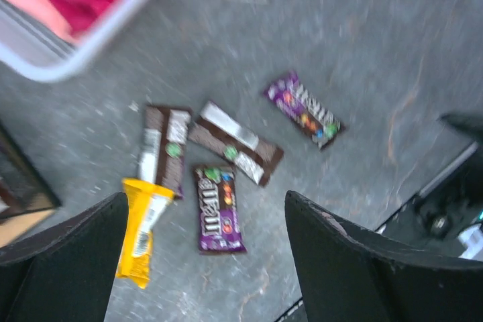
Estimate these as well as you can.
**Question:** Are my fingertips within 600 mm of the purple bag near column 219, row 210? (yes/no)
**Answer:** Yes.

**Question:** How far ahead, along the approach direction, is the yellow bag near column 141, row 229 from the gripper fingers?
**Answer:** ~79 mm.

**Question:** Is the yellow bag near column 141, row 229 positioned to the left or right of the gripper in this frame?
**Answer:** Left.

